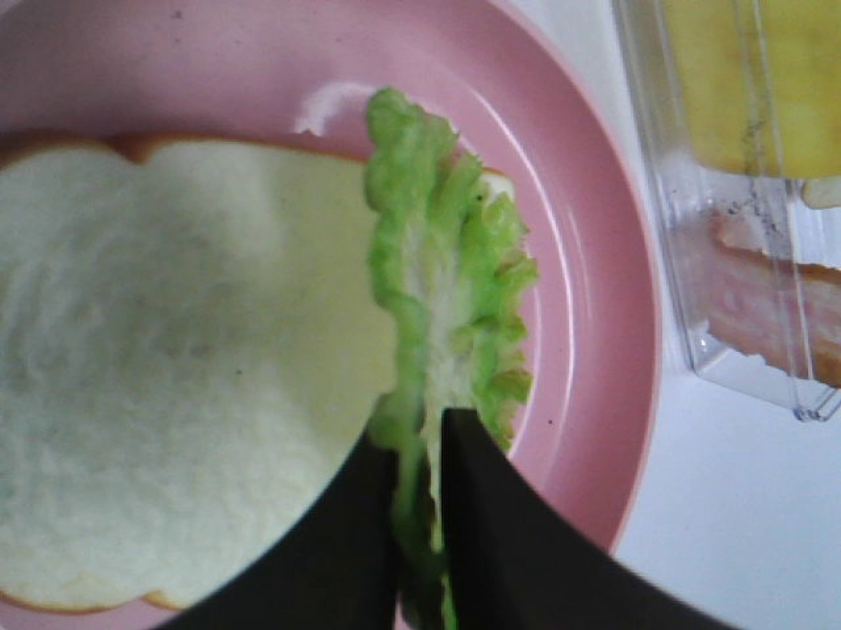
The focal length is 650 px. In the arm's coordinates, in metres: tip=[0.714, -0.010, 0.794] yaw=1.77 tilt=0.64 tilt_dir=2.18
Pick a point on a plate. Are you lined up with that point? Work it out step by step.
Plate: pixel (287, 72)
Where the gripper would land if it went straight down: (330, 407)
Gap right in the image: about -0.001 m
Gap up in the image: about 0.078 m
Image right, in the arm's axes = (cos(yaw), sin(yaw)) = (cos(1.77), sin(1.77)) = (-0.198, 0.980)
Image up, in the arm's axes = (-sin(yaw), cos(yaw)) = (-0.980, -0.198)
Move = gap right * image right + gap up * image up = -0.001 * (-0.198, 0.980) + 0.078 * (-0.980, -0.198) = (-0.076, -0.016) m
Goal = tip + move = (0.714, -0.010) + (-0.076, -0.016) = (0.638, -0.026) m
Distance to move = sqrt((-0.076)^2 + (-0.016)^2) = 0.078 m
Lined up (within 0.02 m)? 0.078 >= 0.02, so no
